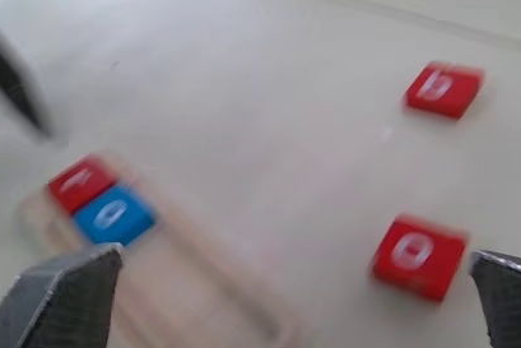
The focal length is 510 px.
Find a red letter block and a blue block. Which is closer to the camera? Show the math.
Red letter block: at (418, 258), depth ≈ 19.9 cm
Blue block: at (117, 216), depth ≈ 25.4 cm
Depths: 19.9 < 25.4
Answer: red letter block
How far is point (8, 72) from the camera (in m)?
0.30
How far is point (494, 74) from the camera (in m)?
0.26
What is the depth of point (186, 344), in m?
0.20
